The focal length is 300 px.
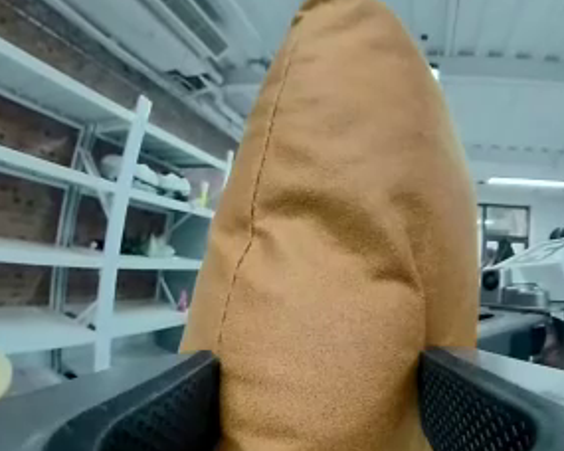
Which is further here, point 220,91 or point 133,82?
point 220,91

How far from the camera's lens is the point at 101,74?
77.37 inches

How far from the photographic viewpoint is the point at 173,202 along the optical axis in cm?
199.1

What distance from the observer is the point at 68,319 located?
1.63 metres

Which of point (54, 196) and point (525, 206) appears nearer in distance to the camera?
point (54, 196)

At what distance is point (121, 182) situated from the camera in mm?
1607

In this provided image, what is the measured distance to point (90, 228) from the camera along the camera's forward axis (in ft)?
6.66

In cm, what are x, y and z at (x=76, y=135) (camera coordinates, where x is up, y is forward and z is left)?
(60.3, 186.3, 144.6)

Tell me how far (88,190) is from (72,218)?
0.22m

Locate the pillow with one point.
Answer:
[333,295]

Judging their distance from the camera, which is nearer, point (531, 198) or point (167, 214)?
point (167, 214)

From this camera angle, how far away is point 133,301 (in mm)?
2395

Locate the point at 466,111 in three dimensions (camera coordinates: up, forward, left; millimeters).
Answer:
(1212, 2716, -1947)

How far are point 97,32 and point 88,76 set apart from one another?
1.047ft

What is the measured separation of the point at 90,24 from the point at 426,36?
237.7cm

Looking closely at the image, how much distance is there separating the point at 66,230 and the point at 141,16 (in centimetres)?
148.6

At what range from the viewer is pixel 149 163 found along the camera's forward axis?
2.50 m

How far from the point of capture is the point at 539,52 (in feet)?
5.10
